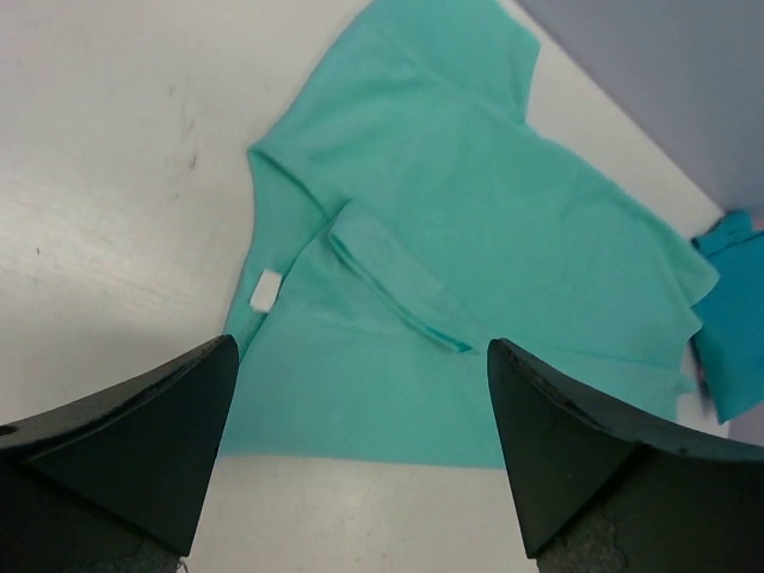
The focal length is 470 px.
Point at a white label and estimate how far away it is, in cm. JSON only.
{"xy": [266, 291], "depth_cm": 30.9}
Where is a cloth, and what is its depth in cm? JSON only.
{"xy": [427, 229], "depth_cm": 38.6}
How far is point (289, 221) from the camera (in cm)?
32.1
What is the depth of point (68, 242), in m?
0.251
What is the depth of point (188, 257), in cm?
28.5
